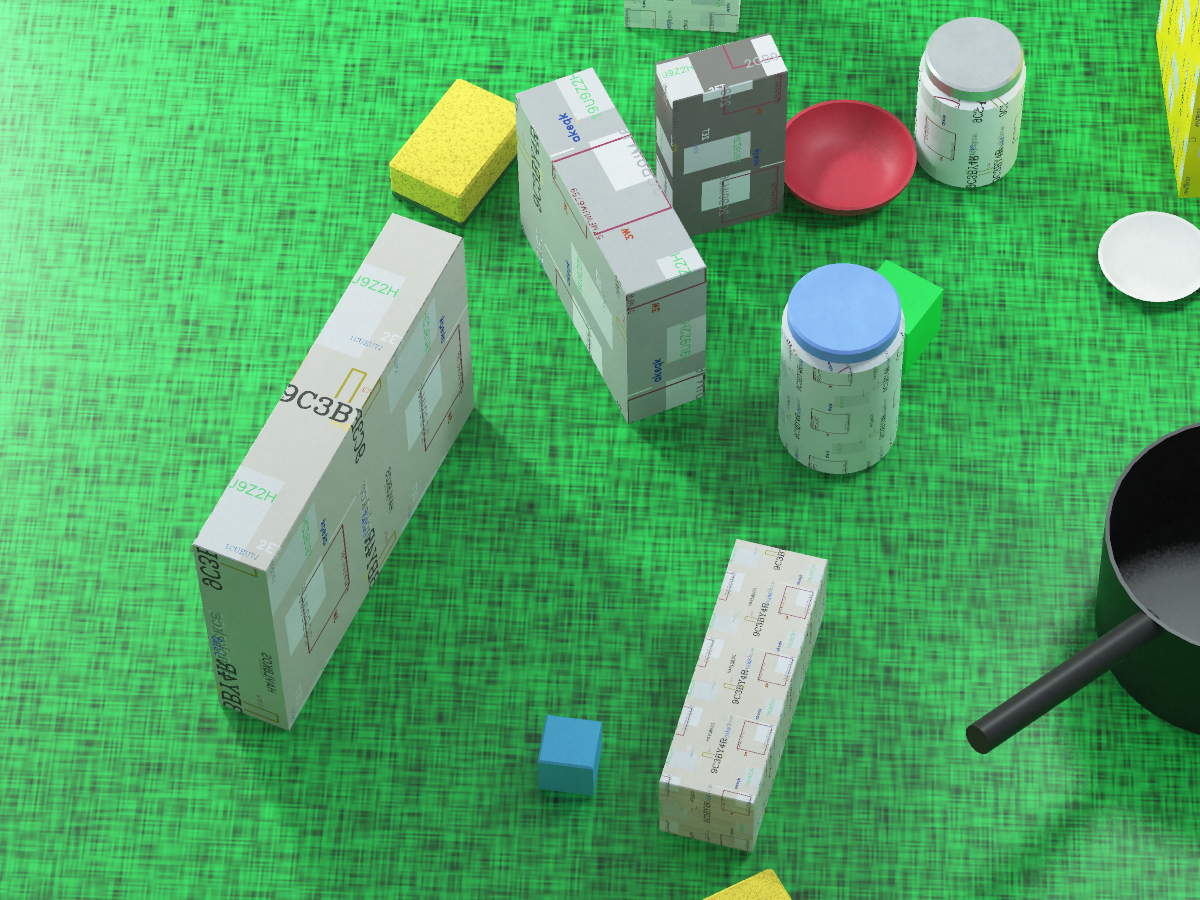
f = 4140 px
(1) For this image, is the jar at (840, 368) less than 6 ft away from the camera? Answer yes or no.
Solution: No
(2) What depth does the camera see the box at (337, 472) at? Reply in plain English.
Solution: The image puts the box at (337, 472) at a depth of 9.3 ft.
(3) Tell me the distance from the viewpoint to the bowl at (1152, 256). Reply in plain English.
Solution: The distance from the camera to the bowl at (1152, 256) is 10.3 ft.
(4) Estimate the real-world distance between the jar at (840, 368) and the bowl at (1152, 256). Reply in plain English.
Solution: From the jar at (840, 368) to the bowl at (1152, 256) it is 1.1 ft.
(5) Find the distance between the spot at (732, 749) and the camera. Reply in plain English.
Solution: The image puts the spot at (732, 749) at a depth of 9.3 ft.
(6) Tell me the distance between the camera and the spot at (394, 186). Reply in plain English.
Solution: The image puts the spot at (394, 186) at a depth of 10.5 ft.
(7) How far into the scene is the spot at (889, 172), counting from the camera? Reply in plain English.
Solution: In this image, the depth of the spot at (889, 172) is roughly 10.5 ft.
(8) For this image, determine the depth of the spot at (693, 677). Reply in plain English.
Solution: Seen from the camera, the spot at (693, 677) lies at a depth of 9.4 ft.
